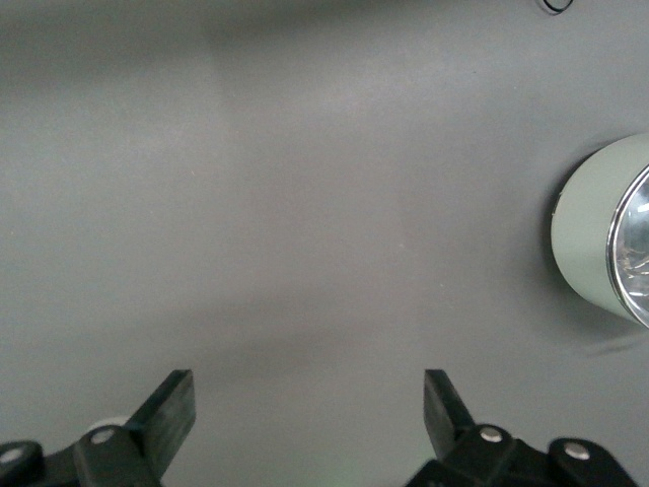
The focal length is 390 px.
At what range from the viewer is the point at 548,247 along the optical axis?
0.57 metres

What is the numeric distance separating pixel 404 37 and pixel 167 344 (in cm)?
54.7

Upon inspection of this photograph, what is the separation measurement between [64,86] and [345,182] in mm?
392

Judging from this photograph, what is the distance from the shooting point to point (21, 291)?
0.57 m

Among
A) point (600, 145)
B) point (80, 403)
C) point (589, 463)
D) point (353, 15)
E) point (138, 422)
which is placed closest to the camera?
point (589, 463)

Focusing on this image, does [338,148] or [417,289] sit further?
[417,289]

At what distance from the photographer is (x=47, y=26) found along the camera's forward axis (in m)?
0.50

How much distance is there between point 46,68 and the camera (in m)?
0.51

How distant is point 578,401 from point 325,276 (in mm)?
458

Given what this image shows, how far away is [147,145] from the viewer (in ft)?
1.74

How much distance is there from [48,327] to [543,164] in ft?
2.48

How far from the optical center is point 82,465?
0.313 feet

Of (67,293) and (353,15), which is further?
(67,293)

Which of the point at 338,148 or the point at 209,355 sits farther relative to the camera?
the point at 209,355

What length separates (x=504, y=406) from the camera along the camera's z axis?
0.62 meters

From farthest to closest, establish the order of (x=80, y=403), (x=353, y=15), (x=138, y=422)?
(x=80, y=403), (x=353, y=15), (x=138, y=422)

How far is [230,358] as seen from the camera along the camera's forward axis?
1.948 feet

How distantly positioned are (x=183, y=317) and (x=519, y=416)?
0.55 m

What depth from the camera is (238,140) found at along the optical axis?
53.1cm

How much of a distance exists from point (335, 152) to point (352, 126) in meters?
0.04

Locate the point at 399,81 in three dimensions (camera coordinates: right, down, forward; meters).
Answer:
(0.096, -0.218, 0.521)

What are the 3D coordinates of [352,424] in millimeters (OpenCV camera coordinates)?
(40, 286, 622)

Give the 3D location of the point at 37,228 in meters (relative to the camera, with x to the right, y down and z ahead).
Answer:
(-0.410, -0.023, 0.548)
